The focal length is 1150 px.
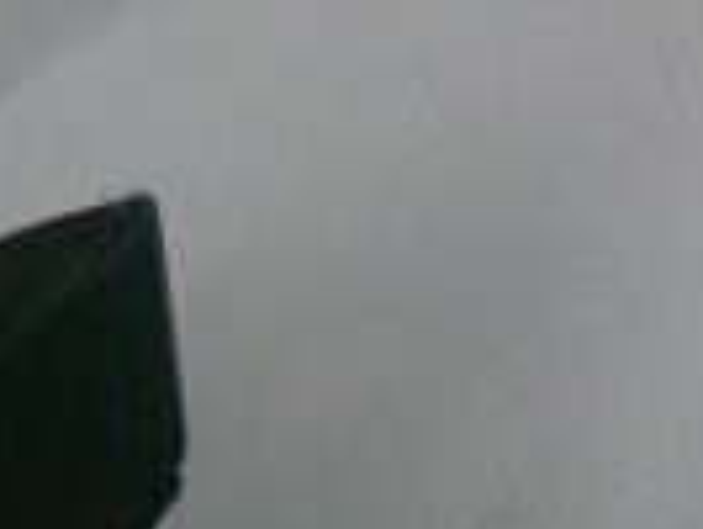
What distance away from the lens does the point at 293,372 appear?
15.7 centimetres

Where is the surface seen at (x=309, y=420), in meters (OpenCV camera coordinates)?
(-0.004, 0.020, 0.153)

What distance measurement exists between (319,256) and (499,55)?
1.82 inches

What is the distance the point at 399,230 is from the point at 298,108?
28 mm

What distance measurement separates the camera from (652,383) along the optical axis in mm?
151

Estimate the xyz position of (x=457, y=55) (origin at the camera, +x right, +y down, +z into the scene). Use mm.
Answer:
(17, -34, 185)

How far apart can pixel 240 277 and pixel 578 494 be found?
0.180ft

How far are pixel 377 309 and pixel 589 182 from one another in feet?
0.122

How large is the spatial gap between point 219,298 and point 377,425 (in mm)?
29

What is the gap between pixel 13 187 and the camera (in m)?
0.177

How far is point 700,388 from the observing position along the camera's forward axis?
150 millimetres

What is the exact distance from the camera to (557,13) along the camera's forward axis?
18.9 centimetres

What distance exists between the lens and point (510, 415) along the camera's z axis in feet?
0.495

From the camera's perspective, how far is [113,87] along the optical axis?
0.186 m

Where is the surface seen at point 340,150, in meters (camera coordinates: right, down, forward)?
(-0.001, -0.017, 0.176)

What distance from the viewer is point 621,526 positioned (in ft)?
0.465

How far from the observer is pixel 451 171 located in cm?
17.3
